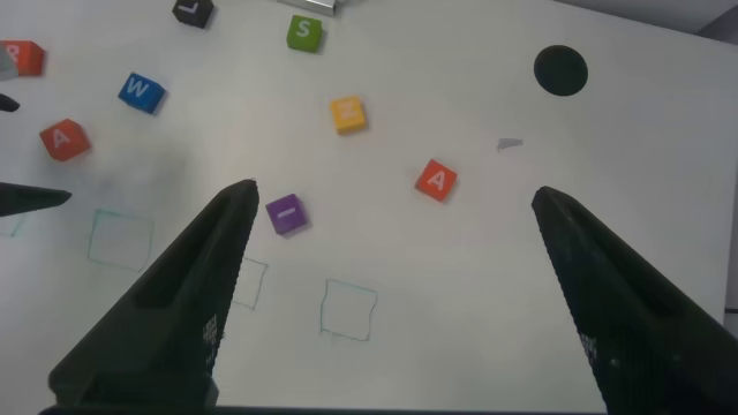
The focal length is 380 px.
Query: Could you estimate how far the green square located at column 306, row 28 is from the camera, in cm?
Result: roughly 37.9 cm
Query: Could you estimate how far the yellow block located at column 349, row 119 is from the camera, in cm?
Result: roughly 36.7 cm
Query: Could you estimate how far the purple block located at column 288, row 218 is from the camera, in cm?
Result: roughly 35.1 cm
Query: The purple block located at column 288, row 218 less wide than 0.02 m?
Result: no
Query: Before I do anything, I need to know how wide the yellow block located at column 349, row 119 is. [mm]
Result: roughly 28 mm
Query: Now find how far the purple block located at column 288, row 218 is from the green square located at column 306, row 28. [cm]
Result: roughly 19.5 cm
